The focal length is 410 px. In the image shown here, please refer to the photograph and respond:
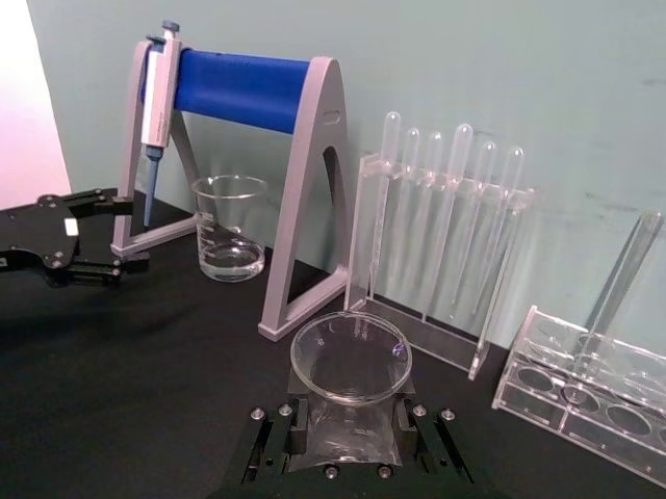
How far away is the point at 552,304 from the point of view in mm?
403

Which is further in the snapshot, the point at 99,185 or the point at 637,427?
the point at 99,185

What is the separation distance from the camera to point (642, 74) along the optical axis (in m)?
0.30

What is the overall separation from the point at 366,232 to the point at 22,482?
0.35 metres

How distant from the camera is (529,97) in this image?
355 mm

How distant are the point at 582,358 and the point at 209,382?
13.53 inches

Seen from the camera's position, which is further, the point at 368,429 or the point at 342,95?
the point at 342,95

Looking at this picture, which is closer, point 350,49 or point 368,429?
point 368,429

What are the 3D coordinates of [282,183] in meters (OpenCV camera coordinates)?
(-0.066, -0.092, 0.569)

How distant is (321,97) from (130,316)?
1.006 ft

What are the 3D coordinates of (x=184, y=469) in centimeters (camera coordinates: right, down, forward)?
(-10.5, 15.8, 29.2)

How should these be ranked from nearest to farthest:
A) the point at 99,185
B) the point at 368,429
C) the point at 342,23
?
the point at 368,429, the point at 342,23, the point at 99,185

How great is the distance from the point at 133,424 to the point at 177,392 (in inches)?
1.66

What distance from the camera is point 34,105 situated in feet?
2.94

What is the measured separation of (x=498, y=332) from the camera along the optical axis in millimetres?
446

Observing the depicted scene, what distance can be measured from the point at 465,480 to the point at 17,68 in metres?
1.10

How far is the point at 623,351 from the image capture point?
0.36m

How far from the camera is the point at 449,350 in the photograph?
425mm

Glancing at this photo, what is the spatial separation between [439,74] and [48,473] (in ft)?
1.50

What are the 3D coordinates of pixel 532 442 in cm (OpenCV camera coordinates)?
(16.7, 15.9, 33.5)

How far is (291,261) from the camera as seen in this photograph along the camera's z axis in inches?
16.13

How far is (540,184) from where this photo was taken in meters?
0.37

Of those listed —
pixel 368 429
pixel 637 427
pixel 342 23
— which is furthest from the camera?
pixel 342 23
